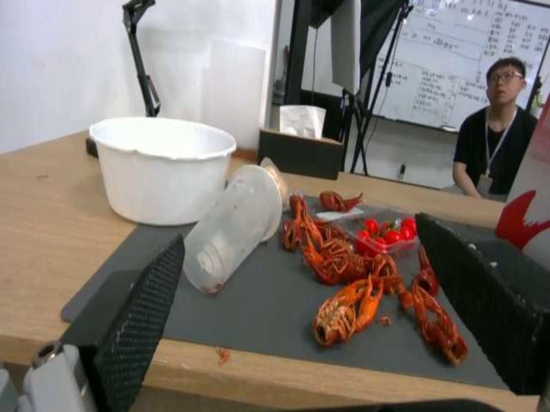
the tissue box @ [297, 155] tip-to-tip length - 22.8 centimetres.
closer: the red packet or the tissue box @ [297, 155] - The red packet.
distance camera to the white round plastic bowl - 37.8 centimetres.
